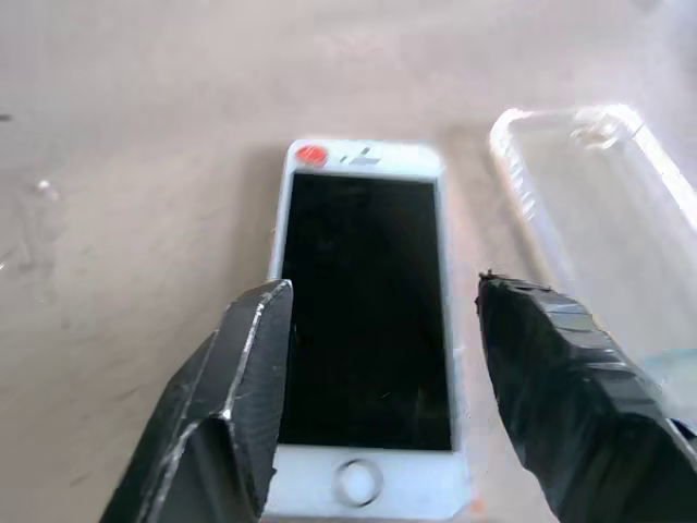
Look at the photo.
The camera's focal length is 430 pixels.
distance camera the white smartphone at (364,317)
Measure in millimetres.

about 130mm

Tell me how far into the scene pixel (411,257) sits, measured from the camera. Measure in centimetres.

about 14.5cm

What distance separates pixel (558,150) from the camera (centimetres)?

about 17.7cm

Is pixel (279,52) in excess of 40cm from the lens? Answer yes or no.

no

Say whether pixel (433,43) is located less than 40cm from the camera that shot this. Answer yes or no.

yes

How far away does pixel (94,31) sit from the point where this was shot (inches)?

about 7.5in

